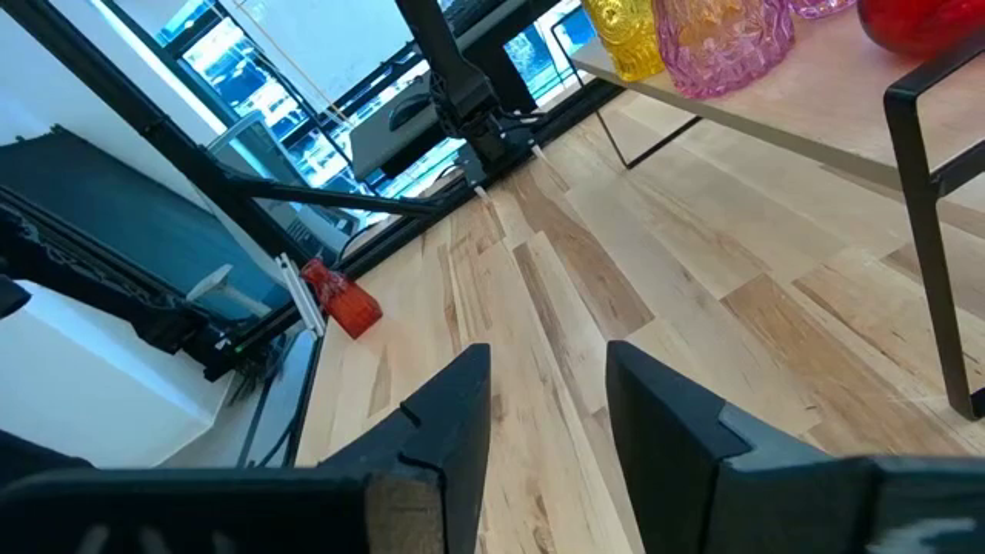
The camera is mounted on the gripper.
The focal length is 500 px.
(1) Looking through the wrist camera, on which side of the gripper would you find the red vase located at (914, 28): right or left?
A: right
B: left
Solution: A: right
(2) Which edge of the image, left or right, is the gripper closer to than the yellow vase located at (624, 51) is?
A: left
B: right
Solution: A: left
(3) To drag the red vase located at (914, 28) away from the centre of the photo, which way should it be pulled, left or right?
A: left
B: right
Solution: B: right
